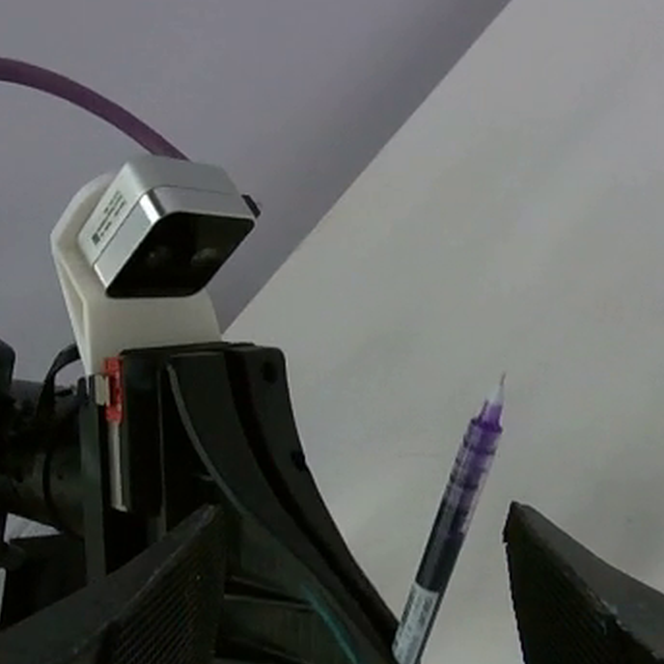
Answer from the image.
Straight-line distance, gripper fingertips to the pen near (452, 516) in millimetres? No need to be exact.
60
